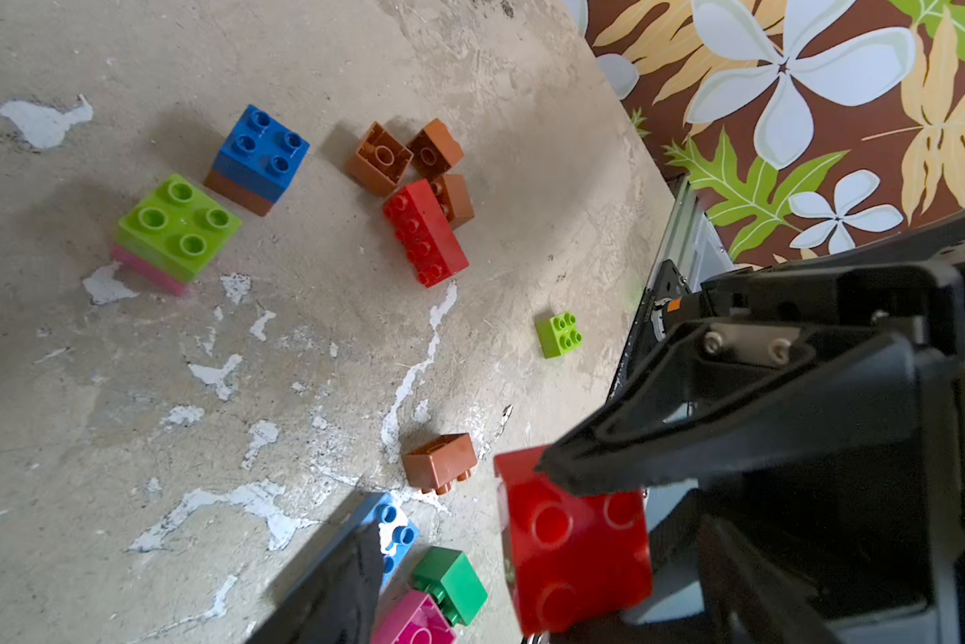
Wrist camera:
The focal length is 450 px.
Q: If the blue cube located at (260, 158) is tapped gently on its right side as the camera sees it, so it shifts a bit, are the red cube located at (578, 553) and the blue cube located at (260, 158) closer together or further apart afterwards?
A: further apart
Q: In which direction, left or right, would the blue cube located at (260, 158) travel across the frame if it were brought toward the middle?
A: right
